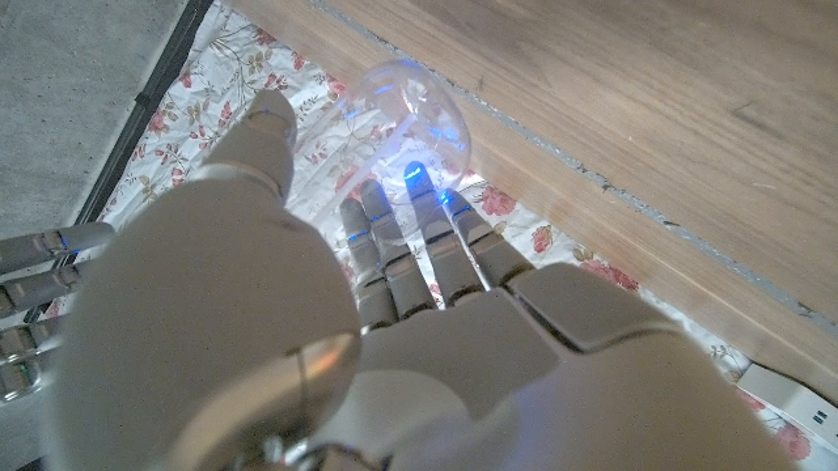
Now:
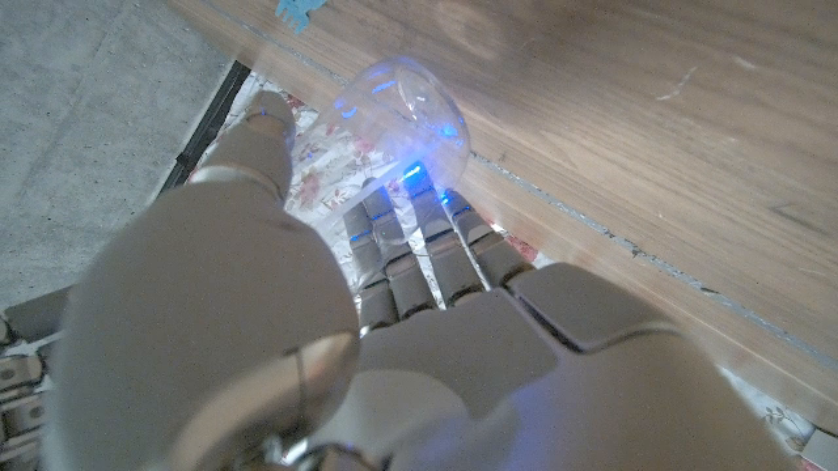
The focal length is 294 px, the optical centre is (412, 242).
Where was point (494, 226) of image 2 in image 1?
[474, 177]
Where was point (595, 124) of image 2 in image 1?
[569, 24]
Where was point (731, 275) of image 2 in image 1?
[691, 202]
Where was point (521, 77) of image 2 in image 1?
out of view
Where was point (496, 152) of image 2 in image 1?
[473, 78]
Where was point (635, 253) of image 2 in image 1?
[605, 188]
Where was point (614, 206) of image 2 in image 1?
[587, 132]
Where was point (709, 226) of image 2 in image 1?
[674, 145]
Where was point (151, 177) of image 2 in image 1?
[107, 119]
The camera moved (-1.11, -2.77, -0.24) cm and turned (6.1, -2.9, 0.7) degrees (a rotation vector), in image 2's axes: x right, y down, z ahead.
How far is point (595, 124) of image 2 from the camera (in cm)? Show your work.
Same point in image 1: (569, 24)
Lens distortion: small, but non-square pixels can throw off triangulation
Depth ≈ 15.2 cm
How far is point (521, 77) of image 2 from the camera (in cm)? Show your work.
Same point in image 1: out of view, so can't triangulate
Depth ≈ 15.4 cm
